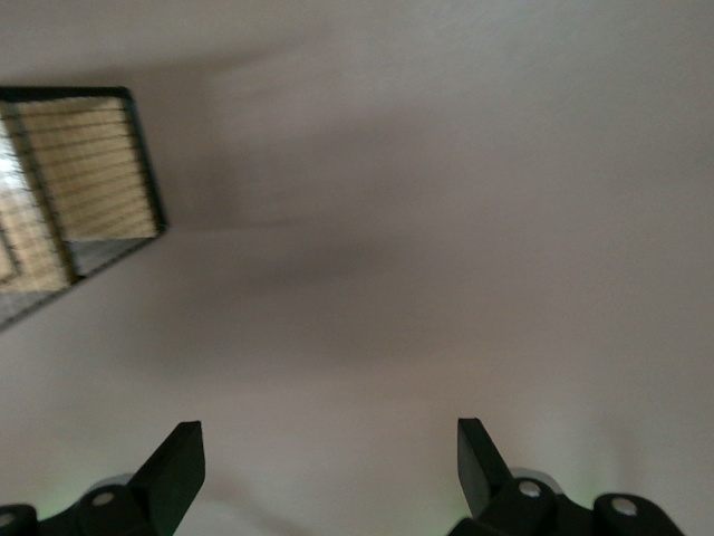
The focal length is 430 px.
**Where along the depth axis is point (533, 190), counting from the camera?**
434 millimetres.

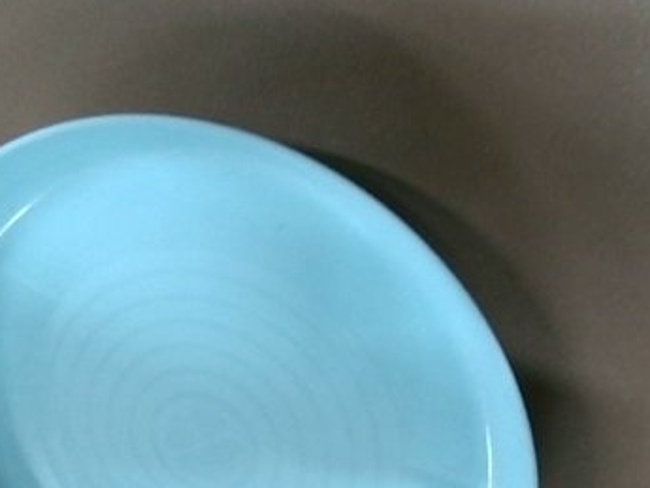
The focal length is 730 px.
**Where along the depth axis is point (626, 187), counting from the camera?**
157 millimetres.

